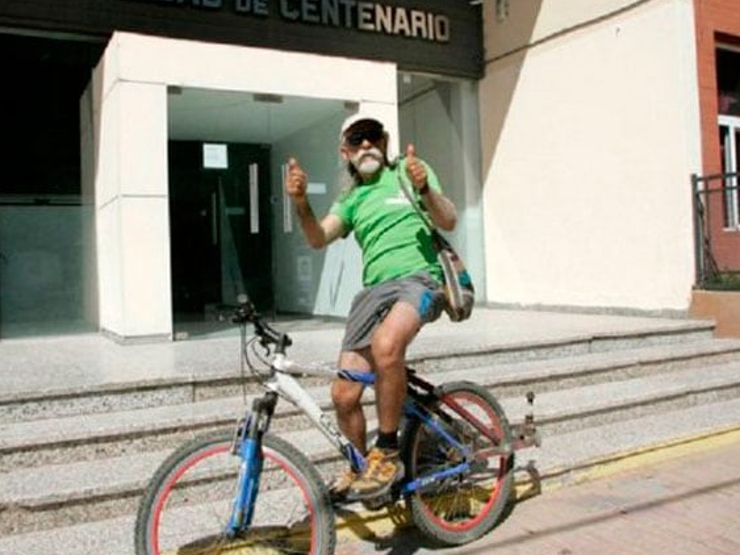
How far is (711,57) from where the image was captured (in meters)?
7.74

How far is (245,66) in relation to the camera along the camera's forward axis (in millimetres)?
7353

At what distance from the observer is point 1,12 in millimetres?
6763

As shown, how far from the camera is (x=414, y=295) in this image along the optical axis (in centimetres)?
327

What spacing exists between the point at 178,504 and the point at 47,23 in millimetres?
5390

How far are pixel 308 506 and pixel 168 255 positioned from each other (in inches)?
176

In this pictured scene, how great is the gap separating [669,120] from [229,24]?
4733mm

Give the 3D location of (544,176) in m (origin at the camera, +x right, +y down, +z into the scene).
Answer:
(2.17, -1.25, 9.04)

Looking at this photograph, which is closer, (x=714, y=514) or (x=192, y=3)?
(x=714, y=514)

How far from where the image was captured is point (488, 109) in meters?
9.86

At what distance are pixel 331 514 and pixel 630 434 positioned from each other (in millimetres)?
2805

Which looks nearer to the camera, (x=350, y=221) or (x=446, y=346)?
(x=350, y=221)

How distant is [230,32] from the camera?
7652 millimetres

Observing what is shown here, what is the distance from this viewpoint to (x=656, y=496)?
4.15 m

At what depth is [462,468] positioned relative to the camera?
11.6 feet

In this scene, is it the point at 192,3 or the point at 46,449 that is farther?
the point at 192,3

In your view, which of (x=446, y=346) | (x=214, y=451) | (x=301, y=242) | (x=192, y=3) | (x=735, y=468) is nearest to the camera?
(x=214, y=451)

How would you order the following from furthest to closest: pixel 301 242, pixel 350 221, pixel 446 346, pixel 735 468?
pixel 301 242 > pixel 446 346 > pixel 735 468 > pixel 350 221

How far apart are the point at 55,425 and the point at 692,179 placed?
639 cm

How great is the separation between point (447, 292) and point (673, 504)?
6.23 feet

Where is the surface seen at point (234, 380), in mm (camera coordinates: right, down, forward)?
(-906, 690, 4802)

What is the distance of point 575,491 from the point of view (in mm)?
4287

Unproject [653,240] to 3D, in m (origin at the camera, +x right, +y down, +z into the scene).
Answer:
(3.04, -0.40, 7.81)
